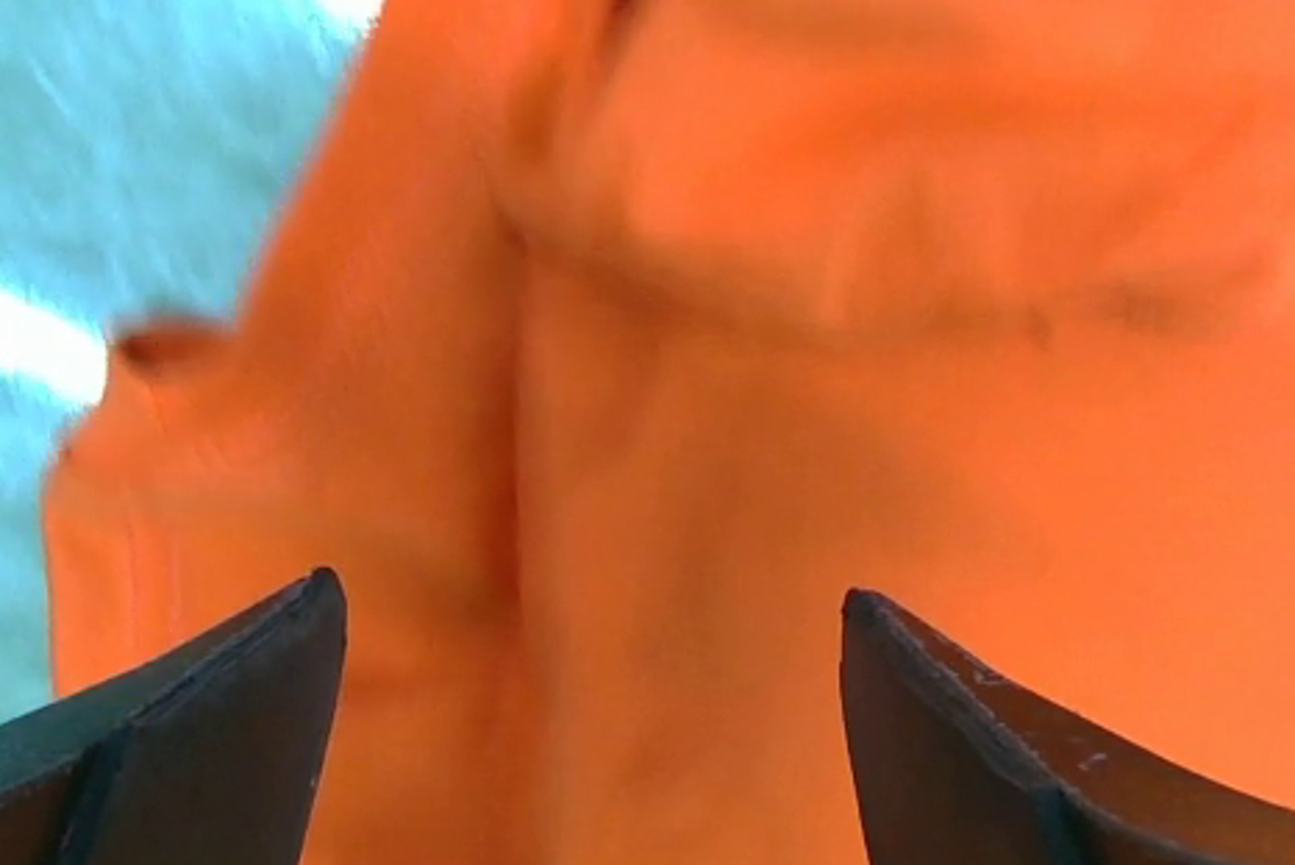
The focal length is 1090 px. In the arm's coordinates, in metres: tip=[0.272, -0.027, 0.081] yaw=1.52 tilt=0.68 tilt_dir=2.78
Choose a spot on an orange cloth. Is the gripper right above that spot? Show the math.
Orange cloth: pixel (985, 215)
Spot straight below the gripper: (527, 496)
Gap right in the image ≈ 0.084 m
Gap up in the image ≈ 0.052 m
Image right, in the arm's axes = (cos(yaw), sin(yaw)) = (cos(1.52), sin(1.52)) = (0.051, 0.999)
Image up, in the arm's axes = (-sin(yaw), cos(yaw)) = (-0.999, 0.051)
Move = gap right · image right + gap up · image up = 0.084 · (0.051, 0.999) + 0.052 · (-0.999, 0.051) = (-0.048, 0.087) m
New position = tip + move = (0.272, -0.027) + (-0.048, 0.087) = (0.224, 0.060) m
Length of the move = √((-0.048)² + 0.087²) = 0.099 m
Lined up (within 0.02 m)? 0.099 ≥ 0.02, so no
